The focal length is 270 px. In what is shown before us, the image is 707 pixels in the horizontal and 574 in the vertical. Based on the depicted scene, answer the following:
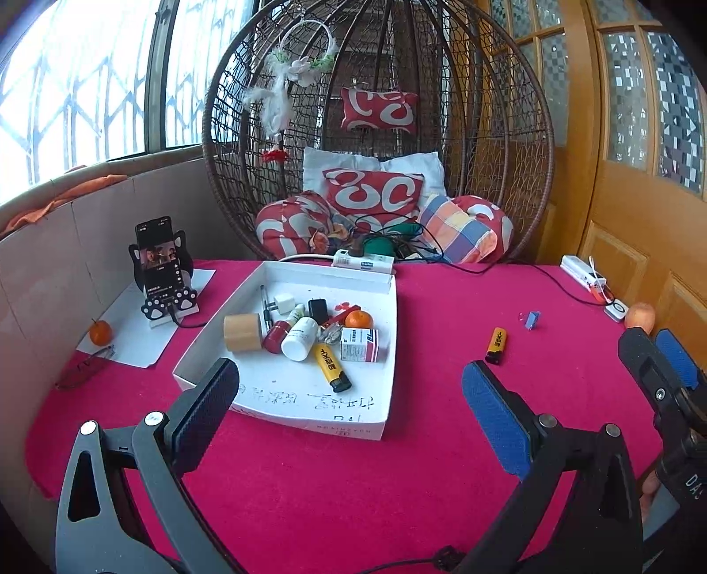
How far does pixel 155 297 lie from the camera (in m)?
0.38

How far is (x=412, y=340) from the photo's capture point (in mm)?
404

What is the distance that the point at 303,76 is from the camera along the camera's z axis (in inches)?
20.55

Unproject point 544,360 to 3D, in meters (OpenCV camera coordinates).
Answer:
(0.307, 0.104, 0.346)

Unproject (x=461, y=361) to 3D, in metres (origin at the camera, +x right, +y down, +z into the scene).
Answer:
(0.158, 0.096, 0.362)

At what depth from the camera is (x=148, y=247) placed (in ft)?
1.27

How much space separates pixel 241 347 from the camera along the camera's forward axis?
1.137 ft

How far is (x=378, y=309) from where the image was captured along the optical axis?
0.47 metres

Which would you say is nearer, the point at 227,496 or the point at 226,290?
the point at 227,496

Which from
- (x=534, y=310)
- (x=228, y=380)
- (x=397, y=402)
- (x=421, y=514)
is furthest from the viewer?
(x=534, y=310)

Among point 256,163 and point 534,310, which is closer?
point 534,310

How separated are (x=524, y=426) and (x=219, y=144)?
2.418 ft

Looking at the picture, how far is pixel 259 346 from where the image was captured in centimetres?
35.2

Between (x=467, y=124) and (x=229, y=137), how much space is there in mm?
852

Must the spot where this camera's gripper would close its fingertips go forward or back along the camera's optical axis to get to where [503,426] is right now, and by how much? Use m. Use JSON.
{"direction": "back", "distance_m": 0.059}

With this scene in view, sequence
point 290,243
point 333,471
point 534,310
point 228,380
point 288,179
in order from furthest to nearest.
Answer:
point 288,179 > point 290,243 > point 534,310 > point 333,471 > point 228,380

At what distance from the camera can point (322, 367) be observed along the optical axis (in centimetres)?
34.6

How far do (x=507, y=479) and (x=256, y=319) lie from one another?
14.65 inches

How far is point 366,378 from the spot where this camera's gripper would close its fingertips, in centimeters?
22.4

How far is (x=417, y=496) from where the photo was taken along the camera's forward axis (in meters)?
0.20

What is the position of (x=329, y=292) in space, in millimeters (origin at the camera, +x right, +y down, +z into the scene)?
(-41, -5, 503)

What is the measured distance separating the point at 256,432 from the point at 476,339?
1.134ft

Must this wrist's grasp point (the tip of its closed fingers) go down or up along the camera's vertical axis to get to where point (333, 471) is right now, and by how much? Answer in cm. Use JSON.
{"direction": "down", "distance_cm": 14.0}

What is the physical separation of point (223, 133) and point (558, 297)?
2.999 feet

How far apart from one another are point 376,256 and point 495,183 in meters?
0.55

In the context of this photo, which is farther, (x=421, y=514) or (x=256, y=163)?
(x=256, y=163)

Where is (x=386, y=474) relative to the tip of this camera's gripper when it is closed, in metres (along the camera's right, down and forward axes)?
(0.035, 0.144, 0.096)
